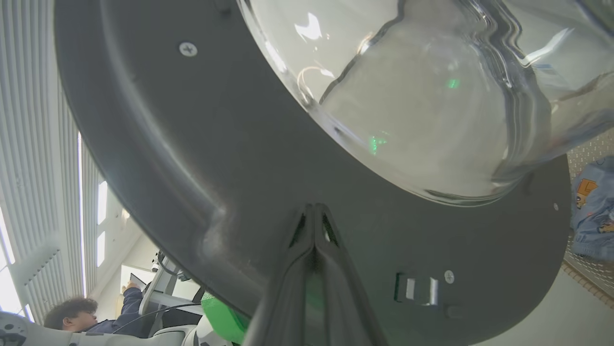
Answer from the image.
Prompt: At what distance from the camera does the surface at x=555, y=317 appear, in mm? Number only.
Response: 348

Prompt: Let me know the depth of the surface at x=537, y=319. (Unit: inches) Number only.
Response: 14

